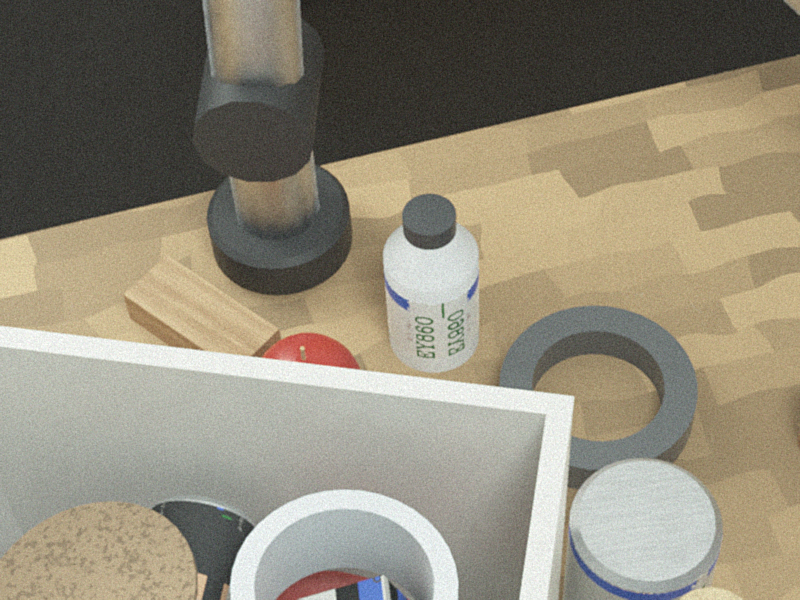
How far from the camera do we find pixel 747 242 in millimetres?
1042

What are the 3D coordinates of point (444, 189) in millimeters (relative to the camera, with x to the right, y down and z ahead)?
(29, -72, 1079)

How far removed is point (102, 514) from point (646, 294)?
1.291 ft

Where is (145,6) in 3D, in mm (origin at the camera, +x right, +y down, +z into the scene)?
(-348, -402, 2276)

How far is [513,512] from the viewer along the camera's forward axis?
0.79 meters

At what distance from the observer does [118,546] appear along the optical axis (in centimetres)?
76.4

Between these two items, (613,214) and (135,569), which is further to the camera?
(613,214)

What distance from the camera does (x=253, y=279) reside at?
3.343 ft

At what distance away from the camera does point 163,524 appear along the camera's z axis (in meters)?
0.77

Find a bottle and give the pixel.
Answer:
[432,286]

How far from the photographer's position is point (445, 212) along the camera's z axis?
0.92m

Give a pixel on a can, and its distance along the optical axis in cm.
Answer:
(641,534), 80.0 cm

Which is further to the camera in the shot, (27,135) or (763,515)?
(27,135)

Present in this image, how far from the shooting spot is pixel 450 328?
0.96m

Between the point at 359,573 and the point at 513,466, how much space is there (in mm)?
150

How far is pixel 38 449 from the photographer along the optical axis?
819 millimetres

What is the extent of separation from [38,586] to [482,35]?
1560 mm

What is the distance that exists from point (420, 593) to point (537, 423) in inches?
3.68

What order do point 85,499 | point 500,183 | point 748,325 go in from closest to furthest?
point 85,499 < point 748,325 < point 500,183
